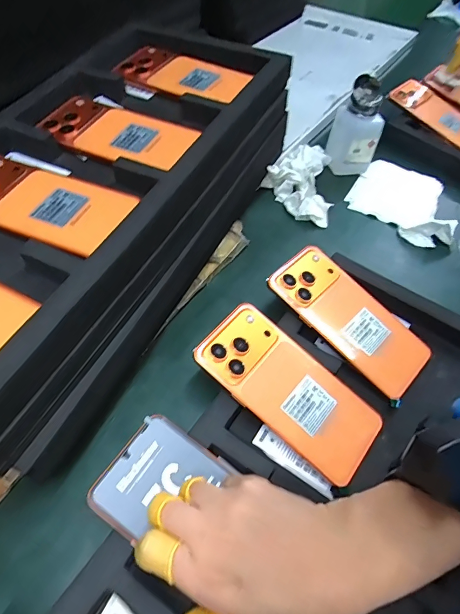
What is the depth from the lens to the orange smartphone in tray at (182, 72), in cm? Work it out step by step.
Edges: (122, 61), (239, 93)
Actual size across the line of sight ≈ 13.7 cm
Size in pixels = √((239 − 122)² + (93 − 61)²) = 121 px
Focal length ≈ 400 px
Depth = focal length × actual size ÷ size in pixels = 400 × 13.7 ÷ 121 = 45.3 cm
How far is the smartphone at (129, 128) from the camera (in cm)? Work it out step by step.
Edges: (49, 114), (183, 154)
Actual size across the line of sight ≈ 14.0 cm
Size in pixels = √((183 − 49)² + (154 − 114)²) = 140 px
Depth = focal length × actual size ÷ size in pixels = 400 × 14.0 ÷ 140 = 40.0 cm
